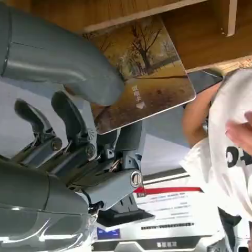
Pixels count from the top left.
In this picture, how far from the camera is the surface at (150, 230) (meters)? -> It's 6.673 m away.
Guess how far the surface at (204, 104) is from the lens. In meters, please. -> Approximately 0.761 m.
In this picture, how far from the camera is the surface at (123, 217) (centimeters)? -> The depth is 114.6 cm.
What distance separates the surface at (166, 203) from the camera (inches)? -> The camera is 258.6 in from the surface at (166, 203).
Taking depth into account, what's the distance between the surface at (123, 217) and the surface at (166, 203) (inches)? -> approx 229.2 in
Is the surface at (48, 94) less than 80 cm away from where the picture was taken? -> No.
